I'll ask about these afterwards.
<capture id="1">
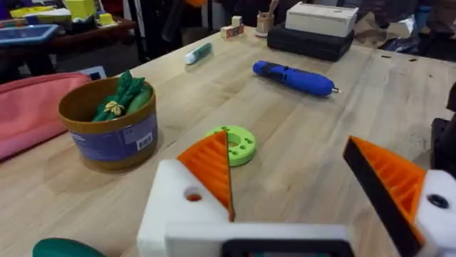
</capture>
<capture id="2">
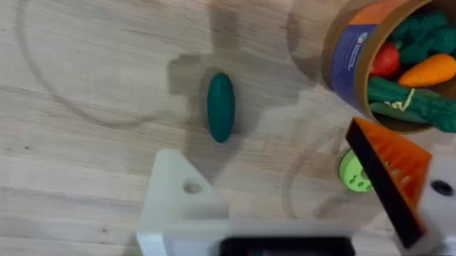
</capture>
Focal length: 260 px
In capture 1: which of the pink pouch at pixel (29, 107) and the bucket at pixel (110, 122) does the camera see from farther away pink pouch
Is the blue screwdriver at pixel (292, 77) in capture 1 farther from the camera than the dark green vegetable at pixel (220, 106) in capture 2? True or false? true
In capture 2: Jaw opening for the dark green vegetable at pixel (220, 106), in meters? 0.036
